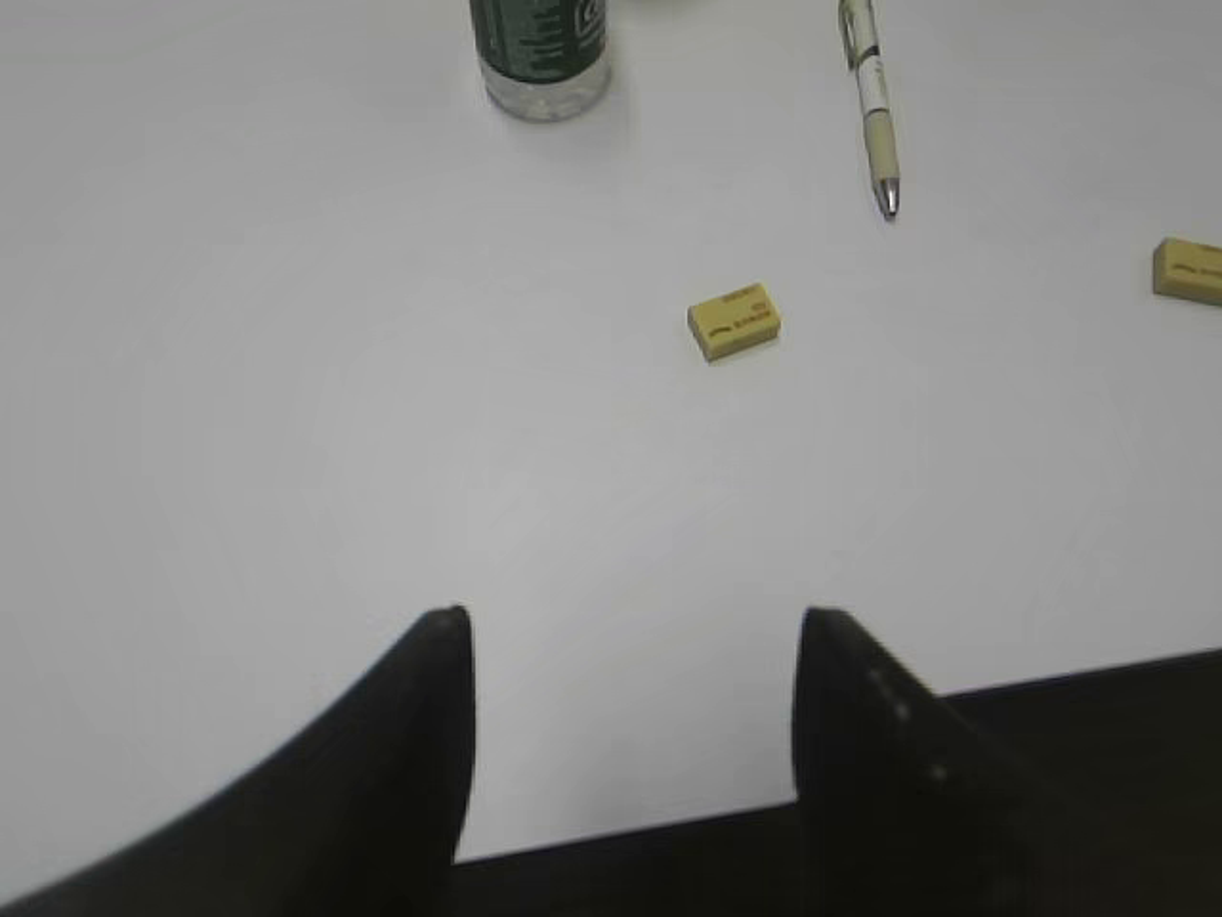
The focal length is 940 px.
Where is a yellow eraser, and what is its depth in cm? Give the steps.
Location: (739, 319)
Edges: (695, 336), (774, 307)
Span in pixels = sqrt((774 - 695)^2 + (336 - 307)^2) = 84 px
True span ≈ 3.4 cm
Distance = focal length * true span / span in pixels = 940 * 3.4 / 84 = 38.0 cm
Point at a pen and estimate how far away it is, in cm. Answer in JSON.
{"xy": [881, 148], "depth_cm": 41.3}
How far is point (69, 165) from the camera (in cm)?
41.7
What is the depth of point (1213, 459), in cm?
35.7
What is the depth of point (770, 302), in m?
0.374
